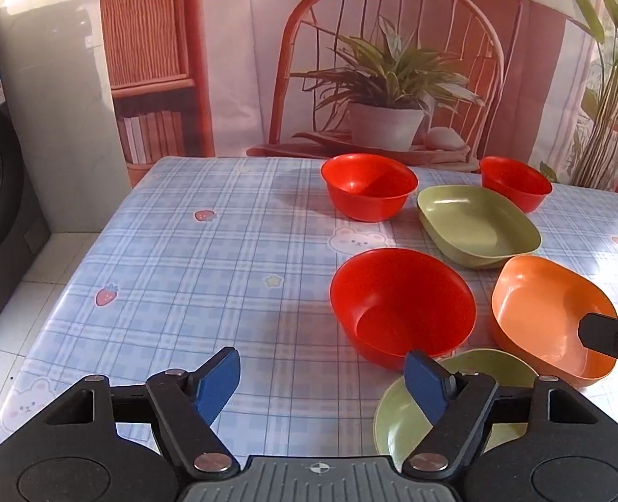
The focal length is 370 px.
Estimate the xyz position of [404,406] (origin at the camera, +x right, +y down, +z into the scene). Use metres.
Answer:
(0.067, 0.110, 0.239)

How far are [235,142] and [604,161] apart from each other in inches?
34.11

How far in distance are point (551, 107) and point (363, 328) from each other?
0.664 meters

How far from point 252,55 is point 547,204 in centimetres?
57.3

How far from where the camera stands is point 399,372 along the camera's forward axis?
281mm

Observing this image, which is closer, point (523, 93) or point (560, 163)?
point (523, 93)

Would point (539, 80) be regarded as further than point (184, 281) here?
Yes

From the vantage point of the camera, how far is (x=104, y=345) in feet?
0.958

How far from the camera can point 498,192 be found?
45.9 centimetres

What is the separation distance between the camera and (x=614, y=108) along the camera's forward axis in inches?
22.51

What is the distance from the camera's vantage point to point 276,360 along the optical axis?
292 mm

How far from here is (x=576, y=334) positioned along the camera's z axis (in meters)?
0.300

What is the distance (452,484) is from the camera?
0.052 meters

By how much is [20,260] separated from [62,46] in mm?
811

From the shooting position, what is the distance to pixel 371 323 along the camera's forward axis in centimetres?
31.3

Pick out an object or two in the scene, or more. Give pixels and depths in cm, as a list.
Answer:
- orange square plate (549, 313): 32.3 cm
- checked tablecloth (210, 279): 36.6 cm
- green square plate (477, 225): 45.0 cm

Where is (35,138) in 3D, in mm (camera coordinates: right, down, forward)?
(-1093, -457, 1112)

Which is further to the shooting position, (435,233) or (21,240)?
(21,240)
